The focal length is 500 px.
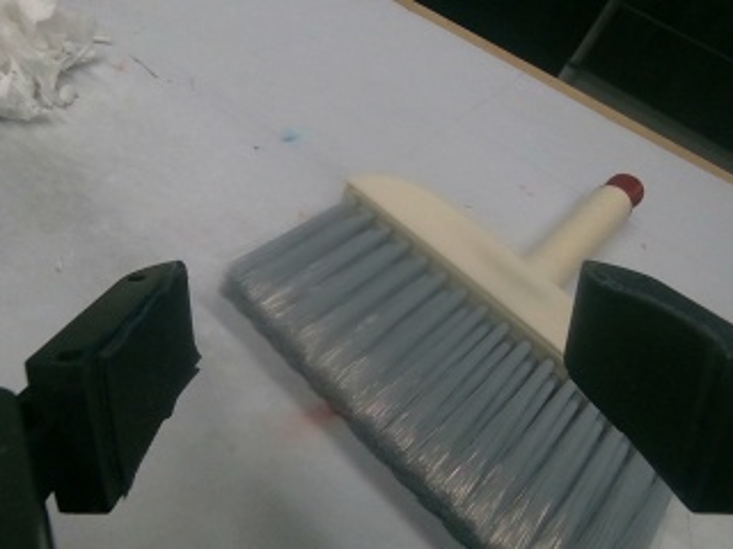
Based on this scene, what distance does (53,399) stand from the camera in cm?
6.1

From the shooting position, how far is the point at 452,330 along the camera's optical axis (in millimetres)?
178

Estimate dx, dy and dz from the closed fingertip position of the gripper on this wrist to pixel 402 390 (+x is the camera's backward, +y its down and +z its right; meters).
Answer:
(-0.045, 0.030, 0.008)

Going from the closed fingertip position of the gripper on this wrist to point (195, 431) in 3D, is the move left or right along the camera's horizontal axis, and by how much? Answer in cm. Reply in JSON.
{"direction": "left", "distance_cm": 5.1}

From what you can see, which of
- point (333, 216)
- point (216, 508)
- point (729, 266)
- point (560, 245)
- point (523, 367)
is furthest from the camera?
point (729, 266)

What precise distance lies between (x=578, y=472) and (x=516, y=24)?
1791 mm

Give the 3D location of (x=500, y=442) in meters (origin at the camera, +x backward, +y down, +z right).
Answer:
(-0.154, 0.052, 0.041)

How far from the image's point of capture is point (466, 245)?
200 millimetres

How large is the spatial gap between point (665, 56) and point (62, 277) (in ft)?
5.534

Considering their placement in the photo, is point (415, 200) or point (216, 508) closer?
point (216, 508)

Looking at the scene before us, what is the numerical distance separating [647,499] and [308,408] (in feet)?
0.365

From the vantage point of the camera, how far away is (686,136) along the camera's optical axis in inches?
58.55

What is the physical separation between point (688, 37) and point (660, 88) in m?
0.139

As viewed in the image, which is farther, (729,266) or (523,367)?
(729,266)

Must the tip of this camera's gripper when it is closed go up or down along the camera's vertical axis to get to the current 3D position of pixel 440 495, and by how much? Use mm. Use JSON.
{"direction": "down", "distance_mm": 55}

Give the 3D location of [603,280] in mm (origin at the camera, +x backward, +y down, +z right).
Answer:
(-89, 1, 41)

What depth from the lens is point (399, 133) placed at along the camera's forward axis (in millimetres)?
292

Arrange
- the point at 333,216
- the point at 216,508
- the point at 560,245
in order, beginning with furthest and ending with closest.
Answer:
the point at 560,245, the point at 333,216, the point at 216,508

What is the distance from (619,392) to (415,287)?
107mm

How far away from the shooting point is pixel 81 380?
6.1cm

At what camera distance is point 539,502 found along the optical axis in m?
0.146

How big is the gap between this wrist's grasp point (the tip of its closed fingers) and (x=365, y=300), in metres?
0.062

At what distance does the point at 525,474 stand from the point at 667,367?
0.088m

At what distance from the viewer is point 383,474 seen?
14.8cm

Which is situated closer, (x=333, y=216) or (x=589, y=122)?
(x=333, y=216)

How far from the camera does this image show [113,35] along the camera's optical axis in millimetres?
267

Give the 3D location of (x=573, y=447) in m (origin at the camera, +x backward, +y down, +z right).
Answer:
(-0.161, 0.055, 0.066)
